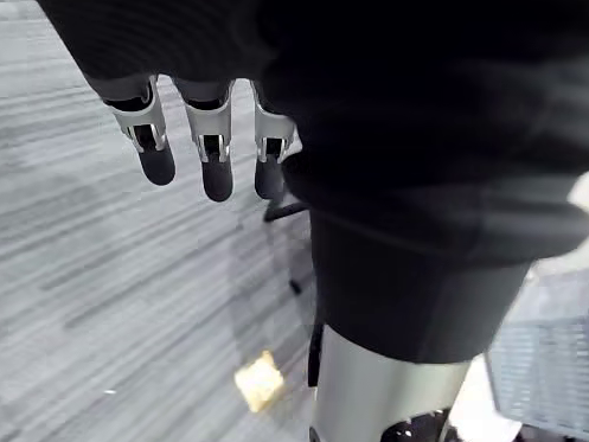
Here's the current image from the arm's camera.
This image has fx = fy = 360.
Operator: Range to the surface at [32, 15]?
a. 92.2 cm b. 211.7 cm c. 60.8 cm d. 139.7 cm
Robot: c
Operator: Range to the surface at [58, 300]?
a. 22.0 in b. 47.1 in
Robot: a
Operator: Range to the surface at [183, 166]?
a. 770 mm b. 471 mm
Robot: a
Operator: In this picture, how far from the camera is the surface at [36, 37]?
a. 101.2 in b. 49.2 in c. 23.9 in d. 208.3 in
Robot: c
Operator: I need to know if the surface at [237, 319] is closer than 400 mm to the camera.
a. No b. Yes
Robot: a
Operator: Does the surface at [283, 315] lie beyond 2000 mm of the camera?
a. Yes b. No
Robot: b
